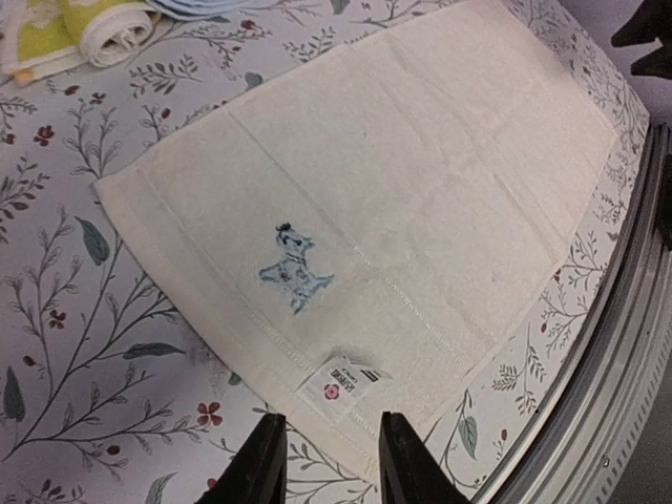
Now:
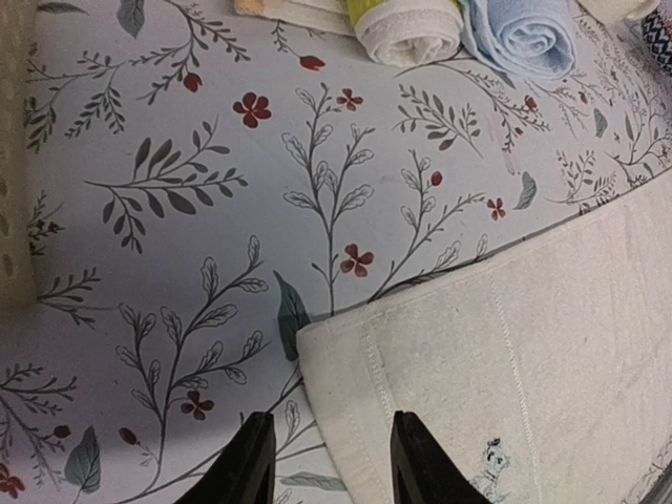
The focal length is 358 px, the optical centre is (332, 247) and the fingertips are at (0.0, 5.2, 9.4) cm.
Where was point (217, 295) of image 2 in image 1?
[49, 245]
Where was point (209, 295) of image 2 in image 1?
[45, 247]
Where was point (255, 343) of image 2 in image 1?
[76, 263]
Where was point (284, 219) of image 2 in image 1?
[73, 186]
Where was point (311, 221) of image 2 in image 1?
[88, 178]
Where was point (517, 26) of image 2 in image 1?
out of view
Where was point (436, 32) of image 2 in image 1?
[120, 27]
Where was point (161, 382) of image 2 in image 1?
[36, 313]
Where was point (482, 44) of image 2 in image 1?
[179, 10]
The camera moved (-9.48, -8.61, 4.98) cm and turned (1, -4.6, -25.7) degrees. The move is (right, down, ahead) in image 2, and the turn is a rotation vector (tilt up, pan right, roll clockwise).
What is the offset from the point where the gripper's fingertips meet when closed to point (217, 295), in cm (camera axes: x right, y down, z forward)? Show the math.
Same point in image 1: (49, 245)
Lens distortion: too large to triangulate
Depth: about 13.1 cm
Right of the camera: about -4.4 cm
Down from the camera: about 1.8 cm
From the fingertips = (right, down, depth) - fingertips = (-4.4, 1.8, 13.1) - (0.0, 5.2, 9.4) = (-4.4, -3.4, 3.7) cm
Would closing now pinch that exact spot? no
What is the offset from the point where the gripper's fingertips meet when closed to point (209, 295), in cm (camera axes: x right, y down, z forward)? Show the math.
Same point in image 1: (45, 247)
Lens distortion: too large to triangulate
Depth: about 13.0 cm
Right of the camera: about -4.7 cm
Down from the camera: about 1.8 cm
From the fingertips = (right, down, depth) - fingertips = (-4.7, 1.8, 13.0) - (0.0, 5.2, 9.4) = (-4.7, -3.4, 3.6) cm
Would closing now pinch that exact spot? no
